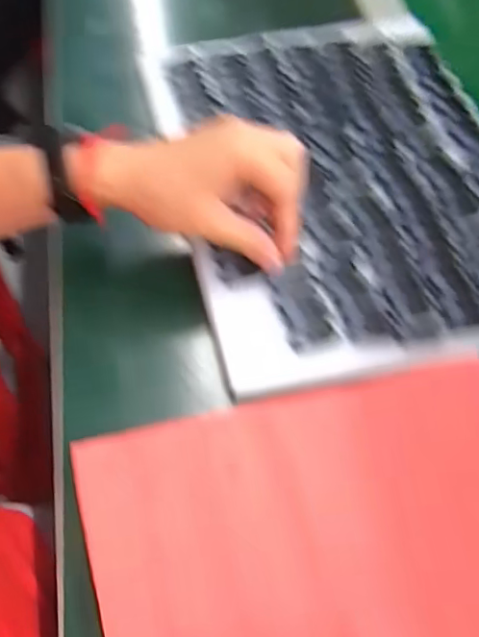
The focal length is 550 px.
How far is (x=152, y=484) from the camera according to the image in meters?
0.293

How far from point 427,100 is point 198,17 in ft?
0.785

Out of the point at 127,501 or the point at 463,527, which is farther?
the point at 463,527

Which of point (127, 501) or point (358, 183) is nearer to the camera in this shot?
point (127, 501)

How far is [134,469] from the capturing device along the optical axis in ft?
0.978

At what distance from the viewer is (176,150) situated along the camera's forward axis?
0.340 m

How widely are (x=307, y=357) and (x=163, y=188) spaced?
0.135 m

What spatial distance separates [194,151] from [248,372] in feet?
0.443

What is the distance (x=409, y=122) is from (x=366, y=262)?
148mm

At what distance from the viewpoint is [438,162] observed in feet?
1.517

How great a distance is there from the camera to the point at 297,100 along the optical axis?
0.498 metres

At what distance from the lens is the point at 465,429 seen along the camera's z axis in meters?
0.348

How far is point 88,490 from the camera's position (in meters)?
0.287

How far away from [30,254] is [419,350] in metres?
0.754

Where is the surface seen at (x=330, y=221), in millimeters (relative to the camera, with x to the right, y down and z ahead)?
(59, -62, 424)

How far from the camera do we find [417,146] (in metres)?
0.470

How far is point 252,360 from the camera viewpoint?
1.149 feet

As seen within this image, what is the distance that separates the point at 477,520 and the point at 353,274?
0.169 meters

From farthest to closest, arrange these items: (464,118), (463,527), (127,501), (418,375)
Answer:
(464,118) > (418,375) > (463,527) > (127,501)

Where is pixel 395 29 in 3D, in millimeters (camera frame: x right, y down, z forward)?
(127, -243, 555)

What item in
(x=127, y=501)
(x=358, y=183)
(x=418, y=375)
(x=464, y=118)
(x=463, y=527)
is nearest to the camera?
(x=127, y=501)

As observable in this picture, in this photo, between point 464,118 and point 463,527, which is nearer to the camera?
point 463,527

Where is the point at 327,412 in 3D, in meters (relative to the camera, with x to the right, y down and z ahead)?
(0.049, 0.061, 0.337)
